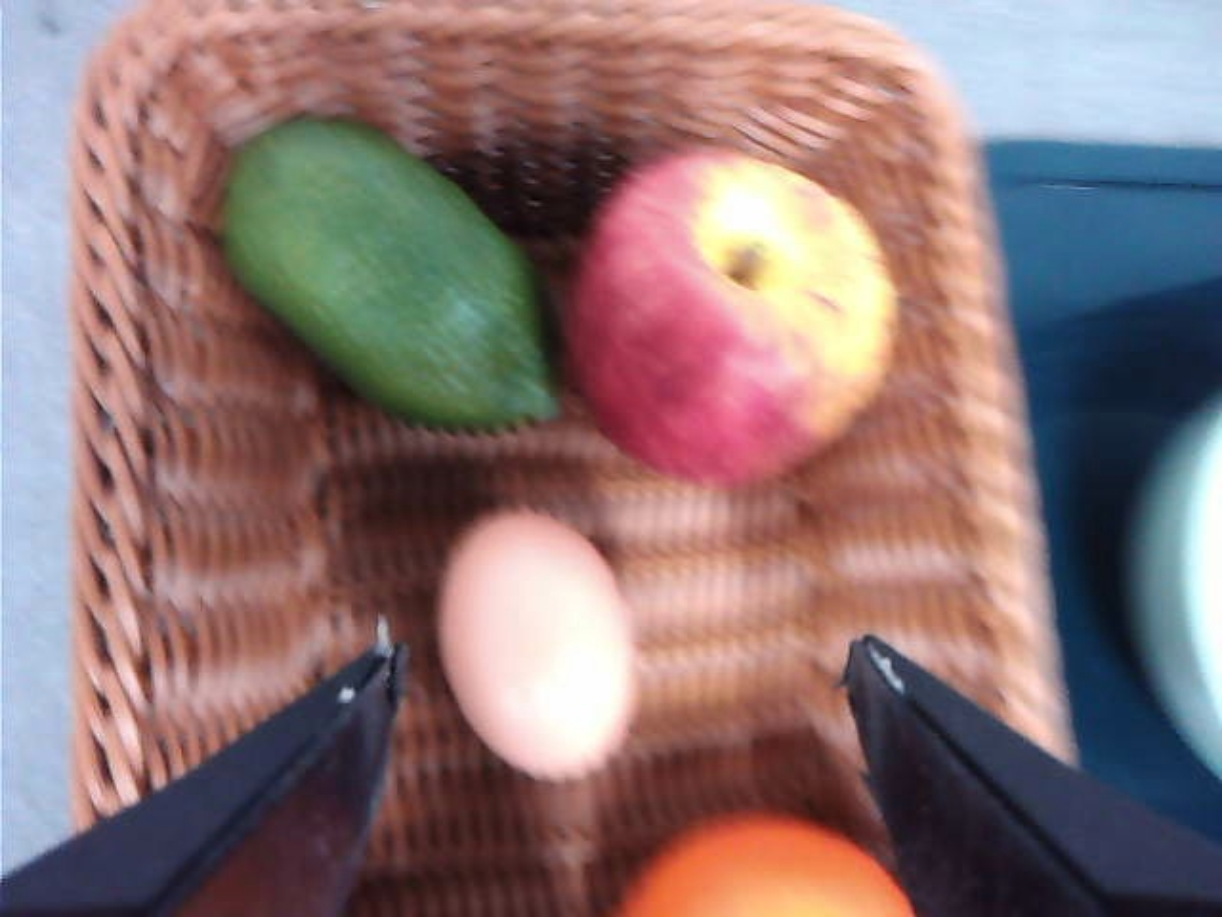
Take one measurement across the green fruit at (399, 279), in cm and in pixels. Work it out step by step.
Real size: about 4.7 cm
Opposite edges: (325, 359), (471, 202)
Size in pixels = sqrt((471 - 325)^2 + (359 - 202)^2) = 214 px
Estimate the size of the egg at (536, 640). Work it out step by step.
Real size: about 5.8 cm
Opposite edges: (536, 514), (536, 776)
Size in pixels = 776 - 514 = 262 px
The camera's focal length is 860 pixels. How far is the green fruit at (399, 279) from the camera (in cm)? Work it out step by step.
Depth = focal length * real size / size in pixels = 860 * 4.7 / 214 = 18.9 cm
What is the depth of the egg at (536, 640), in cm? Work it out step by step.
Depth = focal length * real size / size in pixels = 860 * 5.8 / 262 = 19.0 cm
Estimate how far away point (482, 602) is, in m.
0.192
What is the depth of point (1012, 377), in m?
0.268
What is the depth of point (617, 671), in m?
0.195
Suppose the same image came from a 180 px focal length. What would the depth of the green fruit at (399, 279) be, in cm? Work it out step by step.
Depth = focal length * real size / size in pixels = 180 * 4.7 / 214 = 4.0 cm
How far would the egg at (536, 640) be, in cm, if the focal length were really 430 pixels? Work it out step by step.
Depth = focal length * real size / size in pixels = 430 * 5.8 / 262 = 9.5 cm
